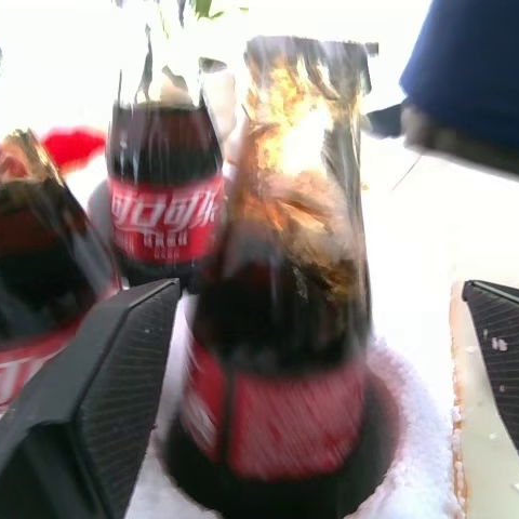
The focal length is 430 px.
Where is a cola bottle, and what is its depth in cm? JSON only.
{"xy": [164, 148], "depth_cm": 17.8}
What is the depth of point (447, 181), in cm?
50.3
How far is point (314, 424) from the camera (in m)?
0.107
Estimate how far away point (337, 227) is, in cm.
9.6
